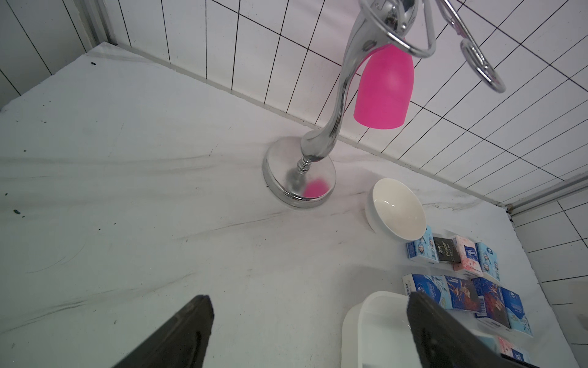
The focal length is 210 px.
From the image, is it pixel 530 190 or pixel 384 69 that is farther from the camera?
pixel 530 190

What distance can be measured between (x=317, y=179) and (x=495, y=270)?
440 millimetres

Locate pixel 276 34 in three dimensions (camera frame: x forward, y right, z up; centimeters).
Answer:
(38.5, -4.9, 26.3)

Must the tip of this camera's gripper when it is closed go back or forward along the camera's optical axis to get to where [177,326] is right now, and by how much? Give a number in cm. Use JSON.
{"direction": "back", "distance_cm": 2.1}

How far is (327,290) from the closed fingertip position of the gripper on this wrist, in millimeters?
248

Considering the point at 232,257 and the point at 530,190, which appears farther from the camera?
the point at 530,190

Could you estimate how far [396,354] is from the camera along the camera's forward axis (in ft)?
1.016

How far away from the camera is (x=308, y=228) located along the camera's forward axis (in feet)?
1.172

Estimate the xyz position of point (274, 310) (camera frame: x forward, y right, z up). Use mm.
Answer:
(278, -38, -159)

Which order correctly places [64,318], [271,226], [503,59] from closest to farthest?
[64,318] < [271,226] < [503,59]

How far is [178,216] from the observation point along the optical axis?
29.0 centimetres

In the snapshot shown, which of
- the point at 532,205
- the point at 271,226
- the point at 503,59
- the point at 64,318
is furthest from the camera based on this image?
the point at 532,205

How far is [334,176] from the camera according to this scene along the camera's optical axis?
1.349 ft

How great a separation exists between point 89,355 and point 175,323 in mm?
231

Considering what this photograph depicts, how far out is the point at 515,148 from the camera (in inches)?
20.43

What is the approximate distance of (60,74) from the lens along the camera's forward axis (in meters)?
0.327

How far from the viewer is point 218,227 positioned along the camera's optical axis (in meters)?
0.303

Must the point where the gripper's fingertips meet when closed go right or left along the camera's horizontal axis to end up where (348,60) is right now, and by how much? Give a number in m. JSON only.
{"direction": "right", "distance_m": 0.054}

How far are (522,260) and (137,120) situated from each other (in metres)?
0.918

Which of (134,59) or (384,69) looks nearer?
(384,69)

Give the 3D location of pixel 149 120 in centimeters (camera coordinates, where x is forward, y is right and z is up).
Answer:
(34.6, -25.8, 10.1)

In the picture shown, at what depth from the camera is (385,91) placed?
28.0 cm

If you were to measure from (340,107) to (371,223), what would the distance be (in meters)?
0.206

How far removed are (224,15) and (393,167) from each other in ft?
1.561

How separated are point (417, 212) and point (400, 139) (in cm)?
21.0

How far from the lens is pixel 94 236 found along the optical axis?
24.6 centimetres

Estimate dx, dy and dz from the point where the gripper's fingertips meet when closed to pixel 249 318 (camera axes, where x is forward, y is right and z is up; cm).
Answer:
(16.8, -6.8, -10.9)
